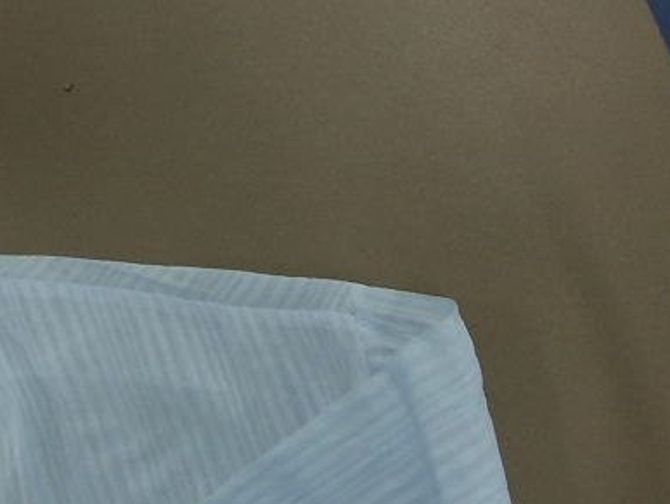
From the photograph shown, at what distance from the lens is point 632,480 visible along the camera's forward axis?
264 millimetres

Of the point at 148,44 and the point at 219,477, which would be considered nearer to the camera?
the point at 219,477

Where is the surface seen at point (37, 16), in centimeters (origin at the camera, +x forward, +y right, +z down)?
(30.8, -11.8, -9.3)

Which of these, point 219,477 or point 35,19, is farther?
point 35,19

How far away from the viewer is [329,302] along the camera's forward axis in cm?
27.9

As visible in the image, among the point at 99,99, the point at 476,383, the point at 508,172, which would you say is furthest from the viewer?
the point at 99,99

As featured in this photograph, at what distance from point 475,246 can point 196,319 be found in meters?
0.101

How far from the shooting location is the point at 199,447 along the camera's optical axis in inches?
10.99

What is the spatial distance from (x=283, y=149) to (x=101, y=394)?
4.29 inches

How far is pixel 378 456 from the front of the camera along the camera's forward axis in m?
0.269

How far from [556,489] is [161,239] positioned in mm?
159

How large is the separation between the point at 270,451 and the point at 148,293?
0.071 meters

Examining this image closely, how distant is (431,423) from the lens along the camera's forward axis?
0.848 ft

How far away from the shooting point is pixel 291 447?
274mm

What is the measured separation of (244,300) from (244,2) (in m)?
0.113

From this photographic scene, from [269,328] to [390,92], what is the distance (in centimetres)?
9.5

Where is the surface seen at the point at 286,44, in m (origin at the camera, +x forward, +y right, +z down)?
(0.295, -0.018, -0.078)

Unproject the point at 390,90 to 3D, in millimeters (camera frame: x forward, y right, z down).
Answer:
(288, 20, -58)

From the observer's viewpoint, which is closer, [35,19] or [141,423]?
[141,423]

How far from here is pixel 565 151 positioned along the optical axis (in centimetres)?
27.9

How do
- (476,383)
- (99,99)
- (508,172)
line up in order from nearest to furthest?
(476,383)
(508,172)
(99,99)

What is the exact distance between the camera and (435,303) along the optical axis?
10.77 inches

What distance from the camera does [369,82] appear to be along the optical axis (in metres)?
0.289
